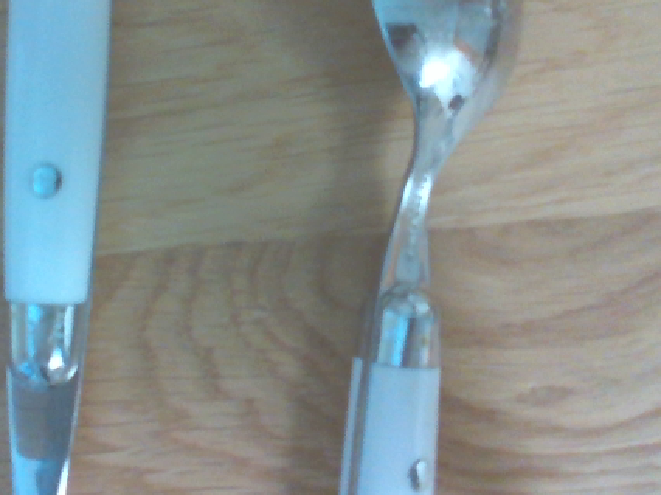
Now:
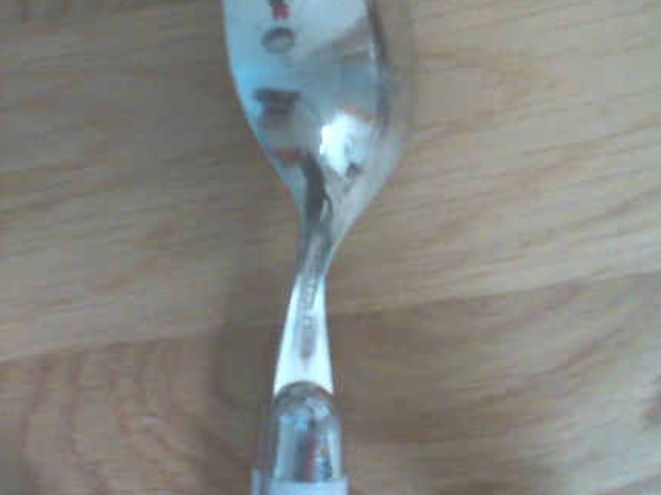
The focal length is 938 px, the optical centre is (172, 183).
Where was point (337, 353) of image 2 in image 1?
[433, 262]
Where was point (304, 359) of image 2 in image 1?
[408, 262]
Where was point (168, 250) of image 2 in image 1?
[286, 161]
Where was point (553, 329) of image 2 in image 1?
[628, 253]
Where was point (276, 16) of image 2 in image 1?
out of view
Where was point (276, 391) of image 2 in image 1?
[381, 289]
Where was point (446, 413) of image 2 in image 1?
[527, 323]
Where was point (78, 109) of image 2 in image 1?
[213, 28]
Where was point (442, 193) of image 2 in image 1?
[537, 124]
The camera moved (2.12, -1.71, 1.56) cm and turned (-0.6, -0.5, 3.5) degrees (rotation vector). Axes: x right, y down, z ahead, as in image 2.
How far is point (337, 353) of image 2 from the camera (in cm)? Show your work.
In image 1: (433, 262)
Lens distortion: small
Without the rotation = (433, 262) rotated by (0.6, 0.5, -3.5) degrees = (446, 236)
Shift in y = 236 - 353 = -117 px
Pixels from centre = 236 - 183 = 53 px
Depth = (focal length · move down - pixels from centre · move ahead) / shift = (938 · (-1.71) - 53 · 1.56) / (-117) = (-1603.98 - 82.68) / (-117) = -1686.66 / (-117) = 14.4 cm
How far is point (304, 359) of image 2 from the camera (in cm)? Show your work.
In image 1: (408, 262)
Lens distortion: small
Without the rotation = (408, 262) rotated by (0.6, 0.5, -3.5) degrees = (421, 237)
Shift in y = 237 - 359 = -122 px
Pixels from centre = 237 - 183 = 54 px
Depth = (focal length · move down - pixels from centre · move ahead) / shift = (938 · (-1.71) - 54 · 1.56) / (-122) = (-1603.98 - 84.24) / (-122) = -1688.22 / (-122) = 13.8 cm
